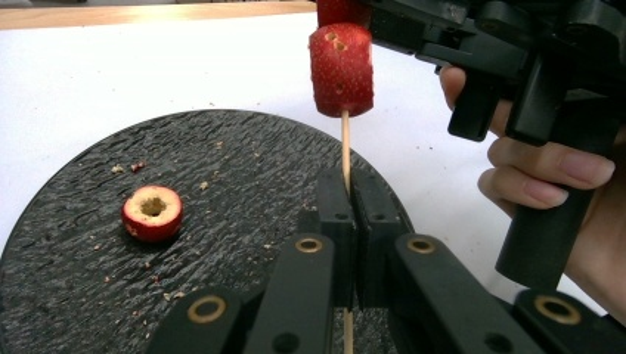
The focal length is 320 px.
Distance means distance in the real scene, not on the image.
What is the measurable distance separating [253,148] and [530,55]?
0.568ft

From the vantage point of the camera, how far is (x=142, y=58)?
302 mm

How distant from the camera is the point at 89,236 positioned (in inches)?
6.25

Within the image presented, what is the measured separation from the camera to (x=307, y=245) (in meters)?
0.074

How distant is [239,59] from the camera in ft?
1.128

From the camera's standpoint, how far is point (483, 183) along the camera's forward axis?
15.2 cm

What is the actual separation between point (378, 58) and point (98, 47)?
323 mm

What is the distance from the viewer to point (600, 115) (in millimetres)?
125

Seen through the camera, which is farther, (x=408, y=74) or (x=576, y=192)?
(x=408, y=74)

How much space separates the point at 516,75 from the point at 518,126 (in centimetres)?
4.3

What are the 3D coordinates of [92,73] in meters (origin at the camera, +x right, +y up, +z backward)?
(-0.188, 0.089, -0.271)

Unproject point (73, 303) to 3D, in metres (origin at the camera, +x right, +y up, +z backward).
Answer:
(-0.103, -0.054, -0.136)

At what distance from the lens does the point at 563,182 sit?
4.75 inches

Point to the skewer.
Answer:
(346, 151)

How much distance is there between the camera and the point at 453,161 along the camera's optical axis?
1.004 ft

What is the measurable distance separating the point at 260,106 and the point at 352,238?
0.772 feet

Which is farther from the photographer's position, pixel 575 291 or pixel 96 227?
pixel 575 291

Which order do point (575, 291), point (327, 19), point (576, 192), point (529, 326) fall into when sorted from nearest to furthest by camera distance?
point (529, 326) → point (327, 19) → point (576, 192) → point (575, 291)
